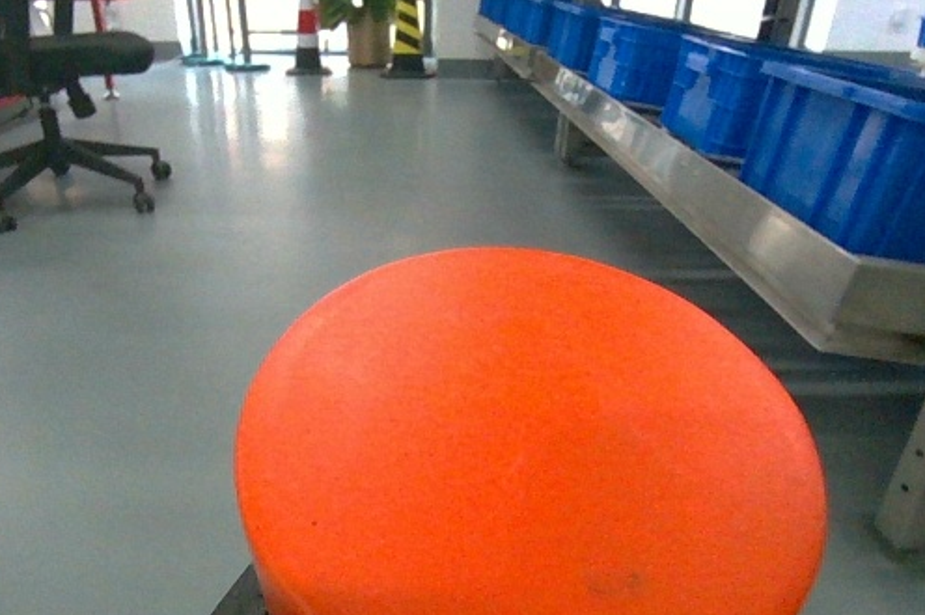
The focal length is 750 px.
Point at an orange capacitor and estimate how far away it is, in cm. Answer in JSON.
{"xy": [528, 533], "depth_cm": 6.0}
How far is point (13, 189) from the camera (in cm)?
201.2
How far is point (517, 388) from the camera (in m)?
0.064
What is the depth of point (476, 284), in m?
0.070
